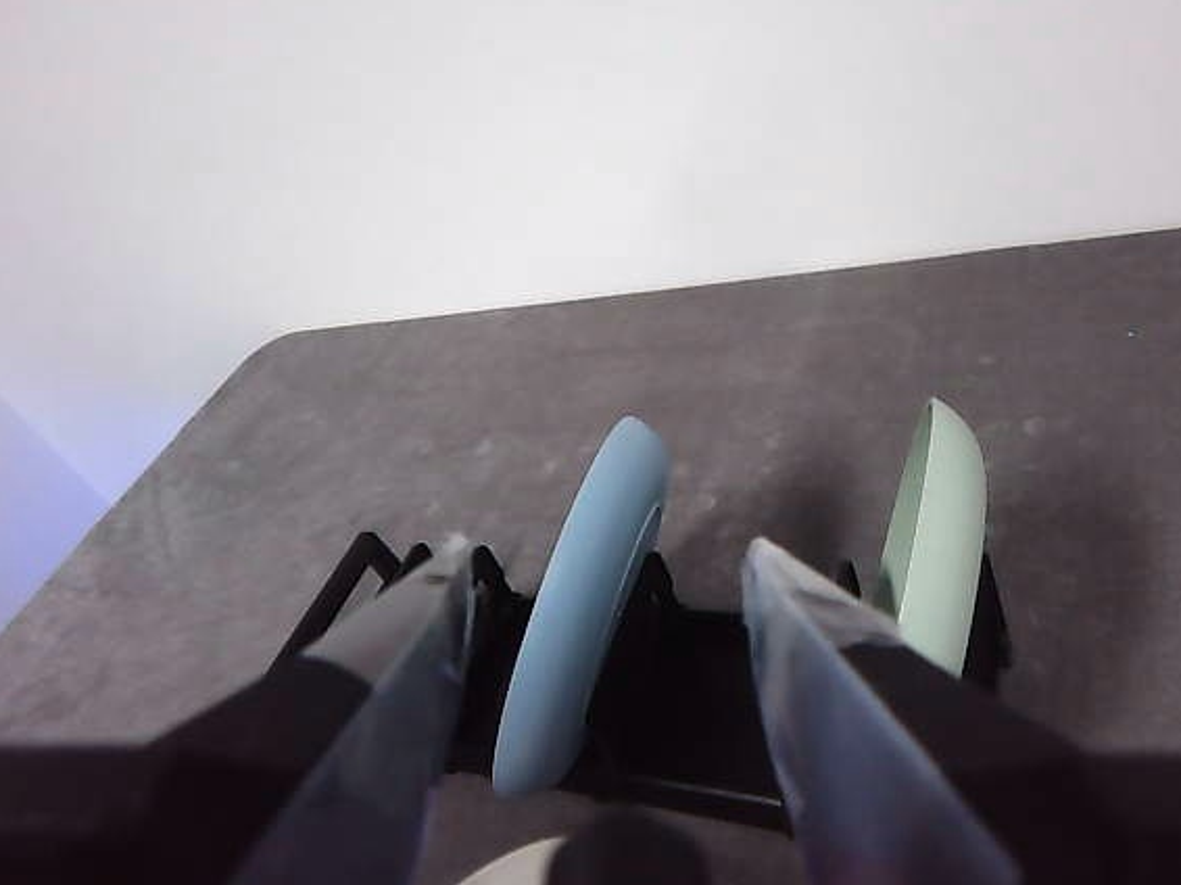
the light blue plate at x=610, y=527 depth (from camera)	0.407 m
